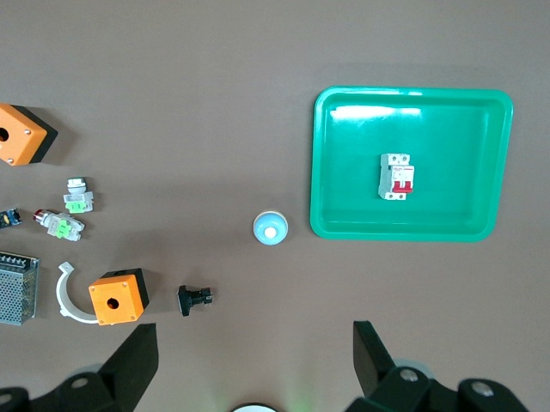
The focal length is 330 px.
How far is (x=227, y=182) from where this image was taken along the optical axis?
1.996ft

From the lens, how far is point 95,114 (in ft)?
1.92

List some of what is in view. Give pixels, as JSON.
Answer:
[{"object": "mesh-topped box", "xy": [18, 287]}]

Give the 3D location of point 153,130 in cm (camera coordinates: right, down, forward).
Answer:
(-22.0, -13.6, 58.9)

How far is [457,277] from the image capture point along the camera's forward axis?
0.64 meters

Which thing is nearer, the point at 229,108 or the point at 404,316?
the point at 229,108

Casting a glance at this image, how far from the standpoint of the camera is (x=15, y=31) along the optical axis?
0.56 metres

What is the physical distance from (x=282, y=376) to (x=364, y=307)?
229mm

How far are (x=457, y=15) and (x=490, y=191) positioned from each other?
303mm

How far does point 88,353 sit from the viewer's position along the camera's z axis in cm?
68.6

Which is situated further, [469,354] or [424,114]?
[469,354]

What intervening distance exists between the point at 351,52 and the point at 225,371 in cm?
66.4

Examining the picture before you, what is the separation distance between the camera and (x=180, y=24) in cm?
55.2

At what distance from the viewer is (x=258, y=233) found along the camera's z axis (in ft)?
1.95

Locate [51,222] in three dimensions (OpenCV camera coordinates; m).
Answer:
(-0.407, 0.028, 0.597)

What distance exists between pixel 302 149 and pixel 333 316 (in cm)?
33.5

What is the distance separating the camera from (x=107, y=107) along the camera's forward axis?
0.58 metres

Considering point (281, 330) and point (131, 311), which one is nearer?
point (131, 311)
